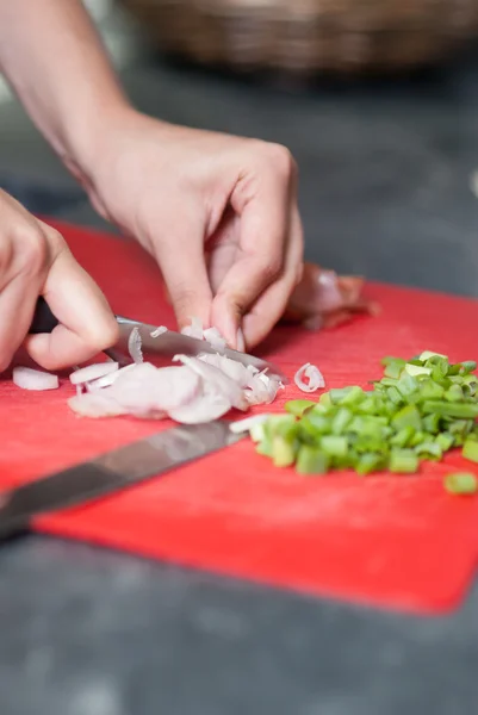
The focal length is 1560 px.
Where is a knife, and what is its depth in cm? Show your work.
Location: (155, 344)
Edge pixels: (33, 316), (286, 378)
Apparent size = √((286 − 33)² + (378 − 316)²) = 260 px
Physical size ≈ 11.5 cm
Distance from the camera = focal length × physical size ÷ apparent size = 1560 × 11.5 ÷ 260 = 69.0 cm
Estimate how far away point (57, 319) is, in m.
0.663
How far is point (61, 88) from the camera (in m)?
0.818
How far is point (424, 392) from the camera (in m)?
0.641
